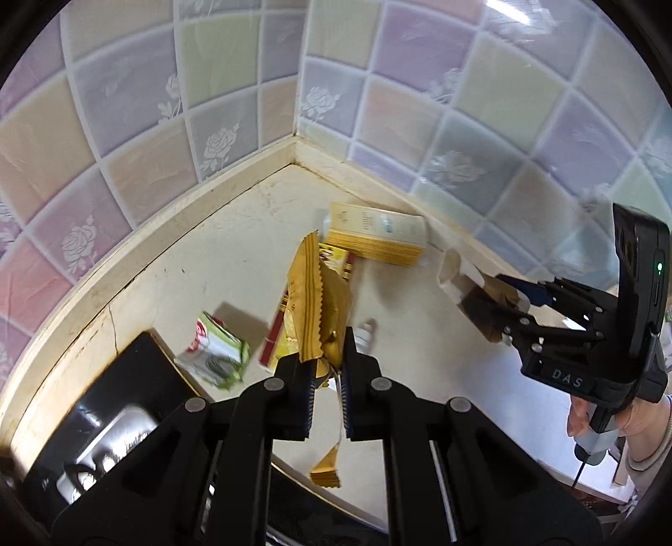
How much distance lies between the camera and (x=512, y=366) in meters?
0.26

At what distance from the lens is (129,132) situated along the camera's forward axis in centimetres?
18.1

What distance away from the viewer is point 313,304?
10.3cm

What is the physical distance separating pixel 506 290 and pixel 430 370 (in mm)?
154

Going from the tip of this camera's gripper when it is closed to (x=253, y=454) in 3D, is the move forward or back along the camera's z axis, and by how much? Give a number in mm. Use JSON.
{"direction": "back", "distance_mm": 83}

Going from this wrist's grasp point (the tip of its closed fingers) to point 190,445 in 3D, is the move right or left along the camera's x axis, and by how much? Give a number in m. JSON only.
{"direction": "left", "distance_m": 0.035}

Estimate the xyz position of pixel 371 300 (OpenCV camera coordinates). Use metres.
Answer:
(0.046, 0.037, 0.284)

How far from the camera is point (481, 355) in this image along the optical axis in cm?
26.3

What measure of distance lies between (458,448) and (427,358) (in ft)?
0.75

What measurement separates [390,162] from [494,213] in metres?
0.15

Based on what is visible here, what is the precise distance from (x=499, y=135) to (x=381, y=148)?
153 millimetres

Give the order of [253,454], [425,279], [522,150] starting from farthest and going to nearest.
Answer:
[425,279], [522,150], [253,454]

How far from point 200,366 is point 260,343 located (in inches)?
2.52

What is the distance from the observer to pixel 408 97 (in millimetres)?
237

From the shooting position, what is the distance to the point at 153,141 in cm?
21.5

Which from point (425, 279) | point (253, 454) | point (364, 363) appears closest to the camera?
point (253, 454)

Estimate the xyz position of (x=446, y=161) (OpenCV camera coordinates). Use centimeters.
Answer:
(13.7, -12.3, 26.5)

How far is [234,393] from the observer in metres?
0.21

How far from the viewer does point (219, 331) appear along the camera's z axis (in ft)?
0.71

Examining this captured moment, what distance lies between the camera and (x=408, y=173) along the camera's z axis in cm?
30.8

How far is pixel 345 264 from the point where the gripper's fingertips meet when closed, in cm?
13.7

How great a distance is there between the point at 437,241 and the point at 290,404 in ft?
1.02

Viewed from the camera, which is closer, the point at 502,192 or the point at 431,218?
the point at 502,192

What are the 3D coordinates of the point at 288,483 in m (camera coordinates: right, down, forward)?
(-0.036, 0.194, 0.170)

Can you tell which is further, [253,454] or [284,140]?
[284,140]

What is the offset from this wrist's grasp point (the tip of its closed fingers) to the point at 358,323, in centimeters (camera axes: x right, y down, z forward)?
(3.0, 2.5, 13.7)

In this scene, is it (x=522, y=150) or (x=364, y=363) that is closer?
(x=364, y=363)
